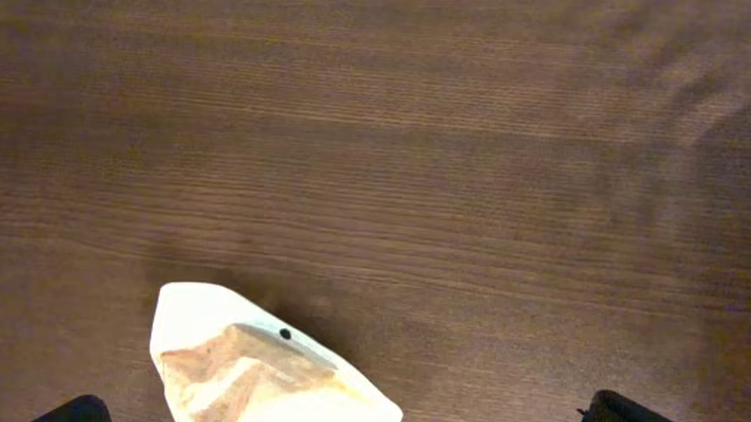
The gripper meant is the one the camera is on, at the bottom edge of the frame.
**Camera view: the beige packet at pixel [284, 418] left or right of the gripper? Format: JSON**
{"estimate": "left"}

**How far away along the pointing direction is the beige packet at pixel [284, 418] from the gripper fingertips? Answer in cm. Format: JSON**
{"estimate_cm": 10.5}

